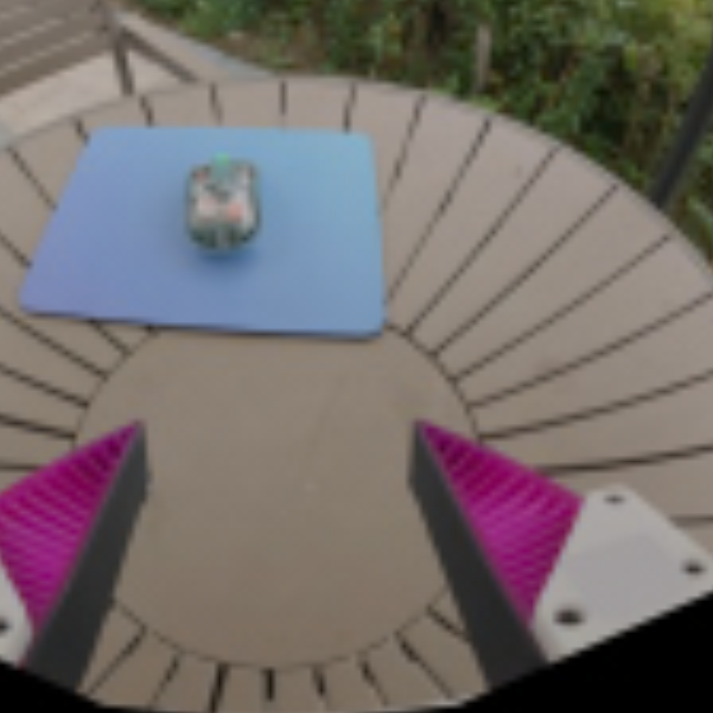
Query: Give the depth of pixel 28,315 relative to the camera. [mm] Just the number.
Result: 351
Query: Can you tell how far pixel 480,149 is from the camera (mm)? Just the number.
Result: 488
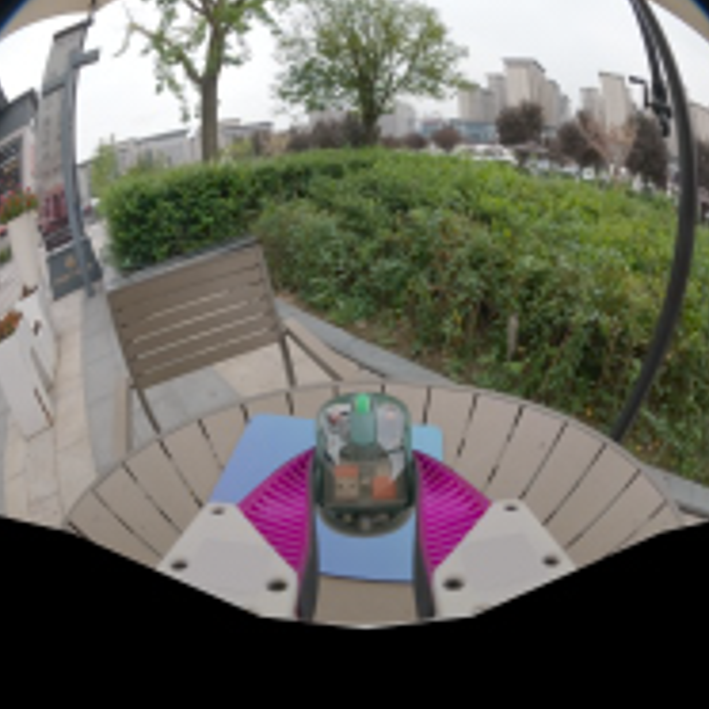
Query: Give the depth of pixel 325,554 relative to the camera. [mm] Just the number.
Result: 286
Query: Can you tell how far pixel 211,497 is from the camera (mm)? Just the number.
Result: 344
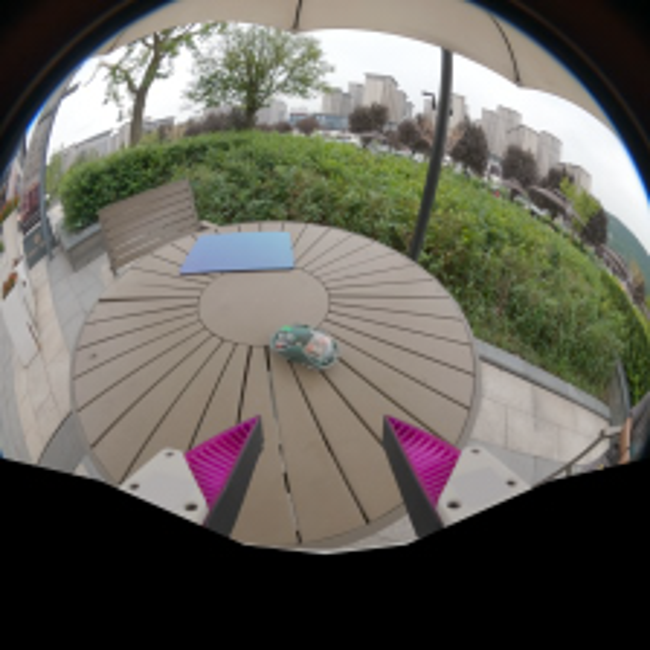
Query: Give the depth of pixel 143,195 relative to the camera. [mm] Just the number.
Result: 790
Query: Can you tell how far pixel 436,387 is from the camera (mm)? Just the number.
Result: 339
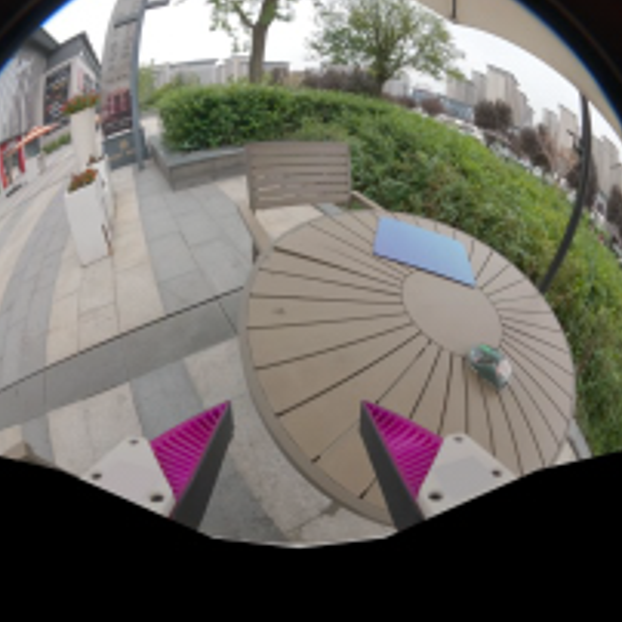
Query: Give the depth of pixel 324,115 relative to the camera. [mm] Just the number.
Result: 3058
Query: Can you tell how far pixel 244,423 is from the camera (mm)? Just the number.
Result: 1054
